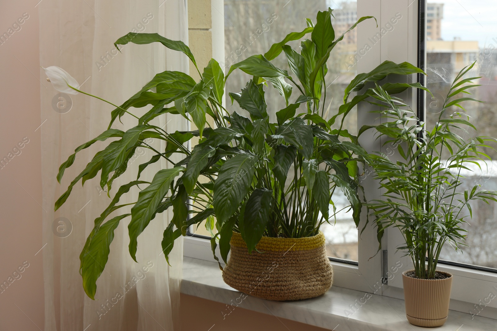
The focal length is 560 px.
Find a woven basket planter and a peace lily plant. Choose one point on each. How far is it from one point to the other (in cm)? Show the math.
Woven basket planter: pixel (280, 268), depth ≈ 140.2 cm
Peace lily plant: pixel (233, 149), depth ≈ 128.9 cm
Offset in the image plane ≈ 31.6 cm
Depth offset = 140.2 - 128.9 = 11.3 cm
Distance = √(offset in the image plane² + depth offset²) = √(31.6² + 11.3²) = 33.6 cm
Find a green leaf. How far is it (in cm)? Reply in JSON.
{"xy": [106, 214], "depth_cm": 131.6}
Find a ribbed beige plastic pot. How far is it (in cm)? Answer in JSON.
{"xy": [427, 300], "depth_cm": 128.6}
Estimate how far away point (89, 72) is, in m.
1.755
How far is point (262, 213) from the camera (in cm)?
124.4
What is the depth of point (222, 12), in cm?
190.2
